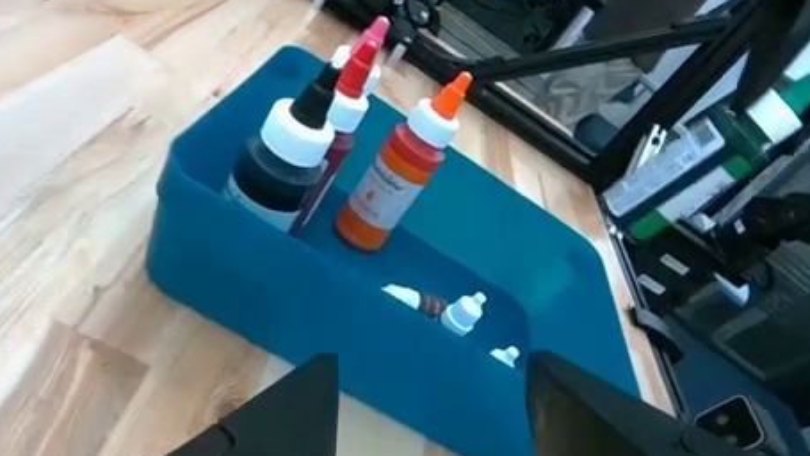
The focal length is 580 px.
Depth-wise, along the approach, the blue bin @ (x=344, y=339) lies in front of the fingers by 13.6 cm.
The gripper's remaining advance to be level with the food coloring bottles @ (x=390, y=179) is 23.8 cm.
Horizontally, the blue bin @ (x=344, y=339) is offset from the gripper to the left.
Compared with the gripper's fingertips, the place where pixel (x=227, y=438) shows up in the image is lower.
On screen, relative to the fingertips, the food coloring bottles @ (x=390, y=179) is higher.
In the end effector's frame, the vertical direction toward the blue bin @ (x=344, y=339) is down.
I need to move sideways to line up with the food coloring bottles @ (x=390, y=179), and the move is 0.8 cm to the left.
